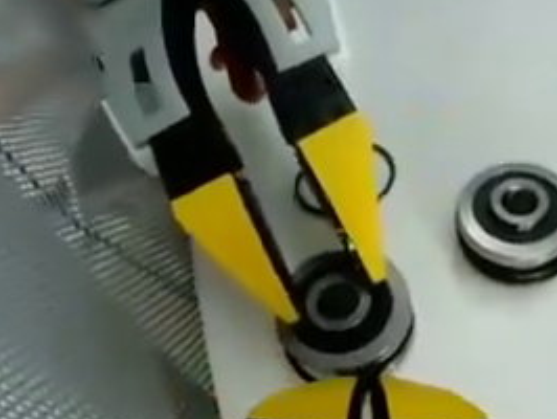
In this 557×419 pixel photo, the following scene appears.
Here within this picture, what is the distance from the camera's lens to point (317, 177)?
12.5cm

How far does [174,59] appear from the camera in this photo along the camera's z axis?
142 millimetres

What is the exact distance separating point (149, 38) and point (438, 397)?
137mm

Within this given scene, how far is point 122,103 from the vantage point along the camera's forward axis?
13.7 centimetres

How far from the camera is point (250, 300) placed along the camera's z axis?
163 mm

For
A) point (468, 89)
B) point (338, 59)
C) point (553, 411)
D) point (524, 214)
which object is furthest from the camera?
point (338, 59)

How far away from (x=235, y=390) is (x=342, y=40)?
0.22 metres

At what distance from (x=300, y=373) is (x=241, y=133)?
0.452 feet

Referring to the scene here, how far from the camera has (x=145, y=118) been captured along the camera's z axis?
5.27 inches

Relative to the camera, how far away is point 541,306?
12.2cm

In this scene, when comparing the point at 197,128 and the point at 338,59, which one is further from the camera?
the point at 338,59

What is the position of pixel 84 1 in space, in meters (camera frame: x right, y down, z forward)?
(-0.074, -0.072, 0.138)

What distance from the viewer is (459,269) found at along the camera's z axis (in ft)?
0.47

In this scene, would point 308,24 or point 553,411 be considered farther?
point 308,24

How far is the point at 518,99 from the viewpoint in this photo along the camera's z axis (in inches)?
7.29

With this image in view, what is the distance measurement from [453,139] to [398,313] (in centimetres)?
9.6

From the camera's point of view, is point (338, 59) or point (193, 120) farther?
point (338, 59)

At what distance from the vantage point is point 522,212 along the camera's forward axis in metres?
0.13

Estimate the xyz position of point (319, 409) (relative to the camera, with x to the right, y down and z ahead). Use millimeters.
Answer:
(7, 44, 90)

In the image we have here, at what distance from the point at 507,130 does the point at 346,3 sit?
0.622ft

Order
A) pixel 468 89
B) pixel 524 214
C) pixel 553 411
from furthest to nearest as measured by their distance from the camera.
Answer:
1. pixel 468 89
2. pixel 524 214
3. pixel 553 411

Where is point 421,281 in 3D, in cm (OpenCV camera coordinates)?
(4.8, 2.6, 14.4)

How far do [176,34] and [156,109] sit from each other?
0.119ft
